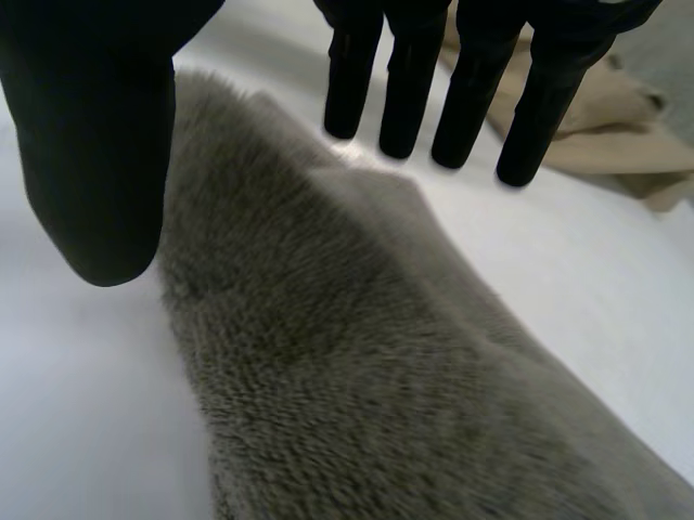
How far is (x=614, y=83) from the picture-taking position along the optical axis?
39.9 centimetres

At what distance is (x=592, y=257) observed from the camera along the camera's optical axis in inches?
14.21

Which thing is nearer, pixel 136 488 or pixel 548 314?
pixel 136 488

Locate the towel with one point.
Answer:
(358, 358)

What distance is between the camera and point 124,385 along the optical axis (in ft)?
0.541

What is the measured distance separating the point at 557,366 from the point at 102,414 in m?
0.246

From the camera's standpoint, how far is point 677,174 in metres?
0.450

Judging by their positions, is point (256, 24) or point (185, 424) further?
point (256, 24)

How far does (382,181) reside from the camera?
28.7 centimetres

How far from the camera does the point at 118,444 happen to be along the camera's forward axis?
0.505 ft

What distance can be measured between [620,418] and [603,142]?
0.294 m

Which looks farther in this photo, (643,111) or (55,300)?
(643,111)

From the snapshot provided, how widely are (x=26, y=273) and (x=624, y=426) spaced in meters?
0.327

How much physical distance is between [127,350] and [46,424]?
0.036 m

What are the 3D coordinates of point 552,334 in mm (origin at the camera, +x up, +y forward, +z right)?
(-51, 279, 137)

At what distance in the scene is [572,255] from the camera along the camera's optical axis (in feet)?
1.142

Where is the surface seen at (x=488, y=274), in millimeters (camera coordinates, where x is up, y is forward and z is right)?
(-12, 283, 96)

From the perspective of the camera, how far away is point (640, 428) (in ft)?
0.870
